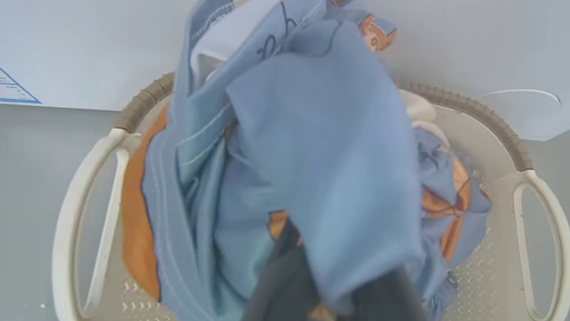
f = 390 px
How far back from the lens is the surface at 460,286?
32.1 cm

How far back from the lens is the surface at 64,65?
28.4 cm

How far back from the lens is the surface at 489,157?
27.9 cm

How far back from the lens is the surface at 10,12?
22.4 cm

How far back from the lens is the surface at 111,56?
26.7 cm

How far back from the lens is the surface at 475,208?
25.1 cm

